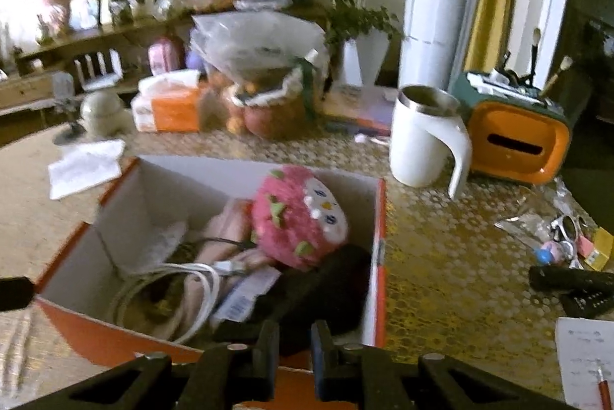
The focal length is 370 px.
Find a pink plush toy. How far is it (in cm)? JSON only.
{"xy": [299, 224], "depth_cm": 29.6}
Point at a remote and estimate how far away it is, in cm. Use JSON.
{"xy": [580, 302], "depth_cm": 34.4}
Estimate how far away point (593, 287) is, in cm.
34.8
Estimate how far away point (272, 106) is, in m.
0.554
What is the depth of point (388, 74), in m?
1.733
